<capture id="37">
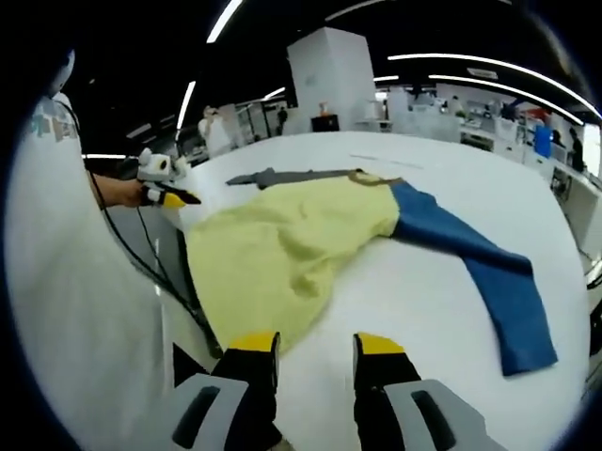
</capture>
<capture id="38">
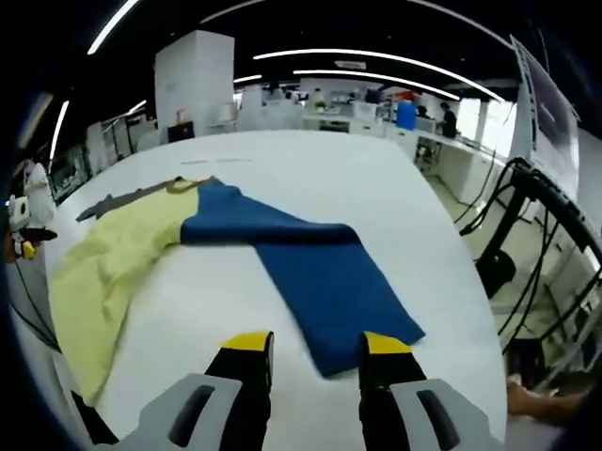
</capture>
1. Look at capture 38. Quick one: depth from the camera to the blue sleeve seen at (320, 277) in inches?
7.1 inches
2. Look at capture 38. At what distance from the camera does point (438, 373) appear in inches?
4.0 inches
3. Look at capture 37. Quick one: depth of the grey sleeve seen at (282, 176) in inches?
21.5 inches
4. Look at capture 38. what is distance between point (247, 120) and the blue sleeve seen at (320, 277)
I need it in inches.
47.9 inches
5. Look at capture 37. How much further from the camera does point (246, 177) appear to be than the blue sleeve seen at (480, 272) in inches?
18.7 inches
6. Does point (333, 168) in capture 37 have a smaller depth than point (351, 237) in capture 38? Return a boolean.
false
